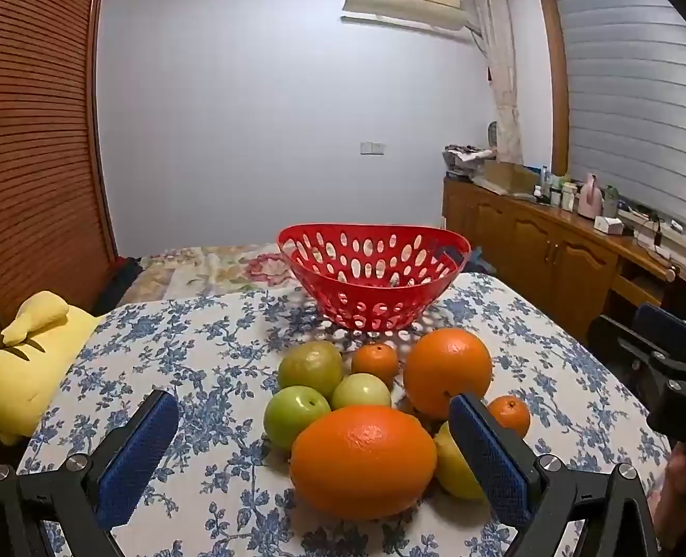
[request] Length of the straight line joining the empty red basket at (370, 271) and the flowered tablecloth at (210, 520)? Give it in m. Just the number.
[reply] 0.4
[request] How long would a straight line from pixel (259, 108) to pixel (274, 530) be? Give it in m. Just the number.
[reply] 2.1
[request] By how much does the camera's distance to pixel (545, 99) exceed its distance to pixel (274, 530)? Give it in m. Just the number.
[reply] 1.4
[request] Which is farther out, the empty red basket at (370, 271) or the flowered tablecloth at (210, 520)?
[reply] empty red basket
